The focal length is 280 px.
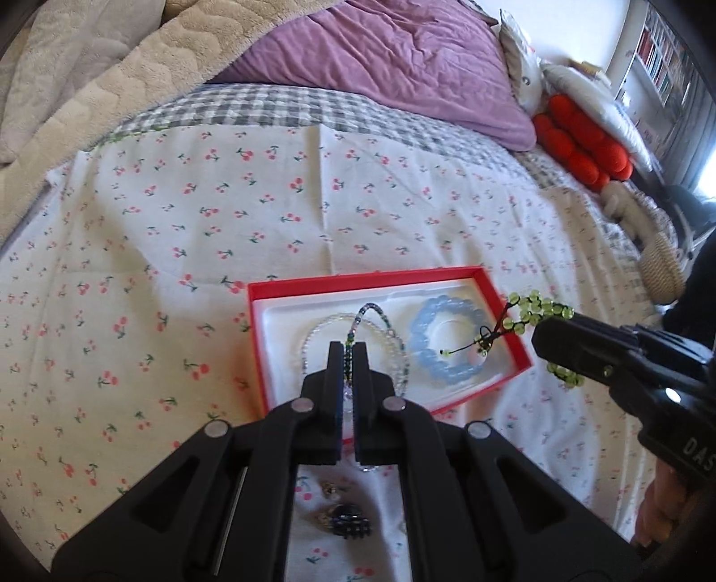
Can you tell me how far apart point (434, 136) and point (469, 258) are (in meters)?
0.233

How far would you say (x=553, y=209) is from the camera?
388 mm

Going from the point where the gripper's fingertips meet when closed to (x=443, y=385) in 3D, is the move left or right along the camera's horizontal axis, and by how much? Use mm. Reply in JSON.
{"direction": "right", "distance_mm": 62}

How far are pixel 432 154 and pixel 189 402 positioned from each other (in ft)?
1.259

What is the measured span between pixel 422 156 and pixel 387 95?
0.235 meters

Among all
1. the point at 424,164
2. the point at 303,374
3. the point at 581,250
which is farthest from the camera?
the point at 581,250

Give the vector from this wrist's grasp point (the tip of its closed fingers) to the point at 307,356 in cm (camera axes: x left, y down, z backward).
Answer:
(2.1, 0.6, -1.9)

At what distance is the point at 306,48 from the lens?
0.361m

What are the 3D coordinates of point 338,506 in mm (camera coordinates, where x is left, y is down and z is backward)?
(5, 140, -130)

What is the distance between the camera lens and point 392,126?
0.355 m

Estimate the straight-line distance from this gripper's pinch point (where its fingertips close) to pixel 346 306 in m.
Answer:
0.045

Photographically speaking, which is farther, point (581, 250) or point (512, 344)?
point (581, 250)

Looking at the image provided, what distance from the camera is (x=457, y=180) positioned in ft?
1.076

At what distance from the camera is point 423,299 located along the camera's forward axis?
19.2cm

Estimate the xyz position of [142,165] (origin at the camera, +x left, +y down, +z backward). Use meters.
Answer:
(0.224, -0.129, -0.221)

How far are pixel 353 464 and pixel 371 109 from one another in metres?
0.456

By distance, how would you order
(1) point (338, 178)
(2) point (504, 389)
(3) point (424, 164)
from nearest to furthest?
(2) point (504, 389) < (1) point (338, 178) < (3) point (424, 164)

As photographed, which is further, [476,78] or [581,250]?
[476,78]

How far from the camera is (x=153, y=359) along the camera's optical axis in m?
0.147

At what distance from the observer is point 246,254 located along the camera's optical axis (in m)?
0.209

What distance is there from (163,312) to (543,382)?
1.106ft

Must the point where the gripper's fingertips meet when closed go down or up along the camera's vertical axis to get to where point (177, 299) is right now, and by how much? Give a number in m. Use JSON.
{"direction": "up", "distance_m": 0.023}

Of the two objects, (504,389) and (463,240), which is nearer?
(504,389)

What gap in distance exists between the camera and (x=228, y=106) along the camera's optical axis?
0.929 feet

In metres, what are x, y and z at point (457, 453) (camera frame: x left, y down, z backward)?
(-0.030, 0.047, -0.060)

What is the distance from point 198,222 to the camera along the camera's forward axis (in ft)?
0.713
